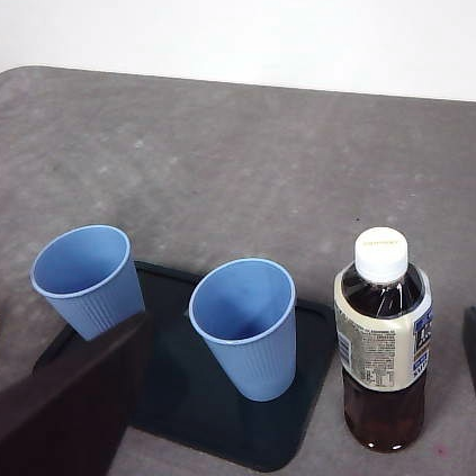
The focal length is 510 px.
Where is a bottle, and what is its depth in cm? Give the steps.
Position in the image: (382, 293)
Endpoints: (339, 342), (429, 337)
Apparent size = sqrt((429 - 339)**2 + (342 - 337)**2) = 90 px
Actual size ~ 5.7 cm
Distance = focal length * actual size / apparent size = 510 * 5.7 / 90 = 32.3 cm
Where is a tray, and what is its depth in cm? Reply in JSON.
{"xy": [191, 405], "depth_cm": 44.5}
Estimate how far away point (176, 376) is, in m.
0.467
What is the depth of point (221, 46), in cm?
83.4
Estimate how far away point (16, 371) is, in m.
0.488
